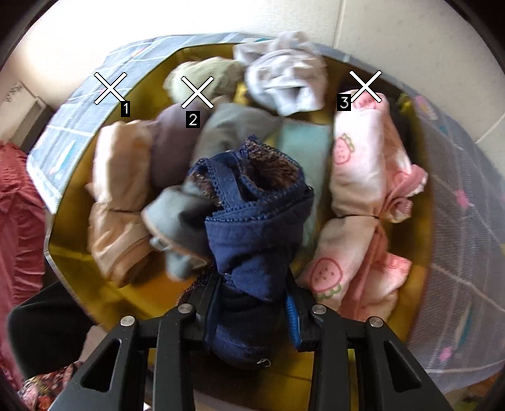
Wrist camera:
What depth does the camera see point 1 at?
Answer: 276 mm.
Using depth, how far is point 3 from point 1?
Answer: 489 mm.
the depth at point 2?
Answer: 156 mm.
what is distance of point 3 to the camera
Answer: 150 mm.
